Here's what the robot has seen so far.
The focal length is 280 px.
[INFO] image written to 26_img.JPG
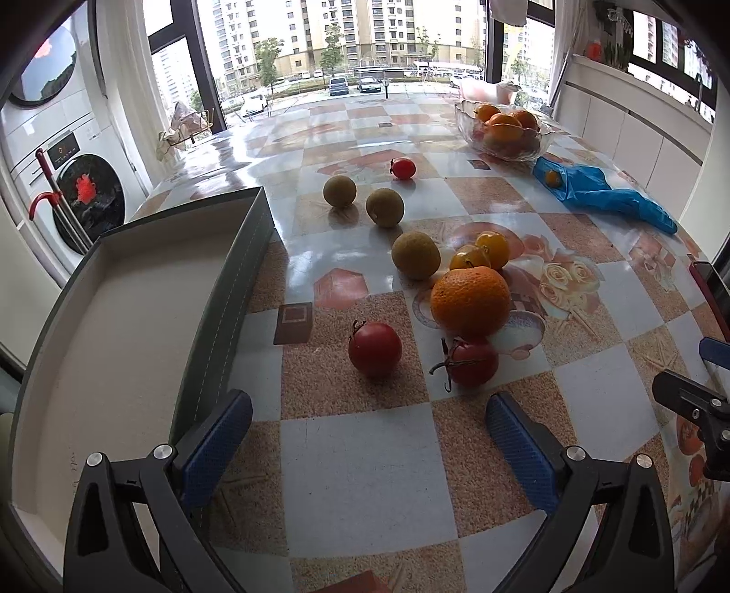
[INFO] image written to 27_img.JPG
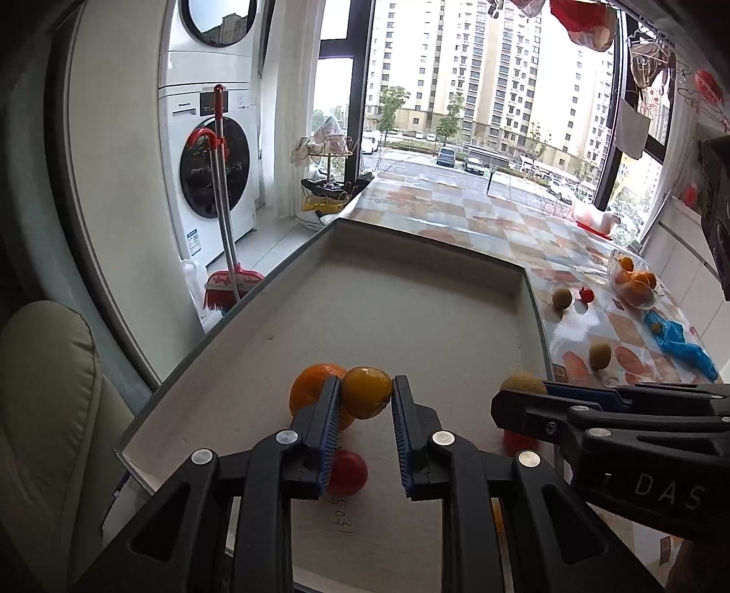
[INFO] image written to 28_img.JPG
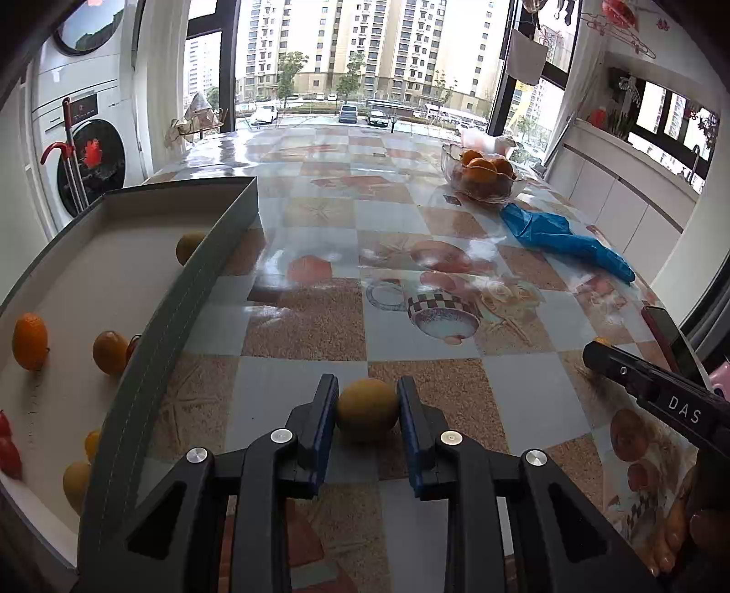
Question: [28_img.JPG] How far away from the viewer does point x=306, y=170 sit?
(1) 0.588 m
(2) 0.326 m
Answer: (2)

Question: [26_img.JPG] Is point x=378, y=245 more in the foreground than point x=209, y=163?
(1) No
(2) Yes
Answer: (2)

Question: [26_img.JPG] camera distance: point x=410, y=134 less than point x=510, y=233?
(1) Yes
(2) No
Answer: (2)

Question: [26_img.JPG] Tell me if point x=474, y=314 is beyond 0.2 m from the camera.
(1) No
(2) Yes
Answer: (1)

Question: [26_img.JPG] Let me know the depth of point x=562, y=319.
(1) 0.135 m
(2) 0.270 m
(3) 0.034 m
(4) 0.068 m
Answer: (1)

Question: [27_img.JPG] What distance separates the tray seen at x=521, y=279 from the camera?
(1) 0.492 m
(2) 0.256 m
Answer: (2)

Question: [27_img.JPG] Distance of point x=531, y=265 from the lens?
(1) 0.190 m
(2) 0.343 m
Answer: (2)

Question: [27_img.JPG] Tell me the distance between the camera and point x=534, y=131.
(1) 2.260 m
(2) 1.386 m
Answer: (1)

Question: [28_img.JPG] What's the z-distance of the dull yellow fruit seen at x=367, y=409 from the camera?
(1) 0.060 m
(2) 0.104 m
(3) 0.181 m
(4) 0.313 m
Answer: (2)

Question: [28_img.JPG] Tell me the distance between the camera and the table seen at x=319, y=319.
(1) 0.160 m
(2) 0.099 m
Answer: (1)

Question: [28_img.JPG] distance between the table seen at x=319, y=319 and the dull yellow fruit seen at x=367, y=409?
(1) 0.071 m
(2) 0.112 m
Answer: (1)

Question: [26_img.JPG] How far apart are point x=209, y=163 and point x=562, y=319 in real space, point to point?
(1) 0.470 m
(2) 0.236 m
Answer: (1)

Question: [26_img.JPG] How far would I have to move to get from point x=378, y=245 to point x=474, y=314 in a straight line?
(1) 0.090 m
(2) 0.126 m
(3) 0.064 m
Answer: (1)

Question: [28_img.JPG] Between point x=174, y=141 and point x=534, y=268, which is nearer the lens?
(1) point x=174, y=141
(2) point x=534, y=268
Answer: (2)

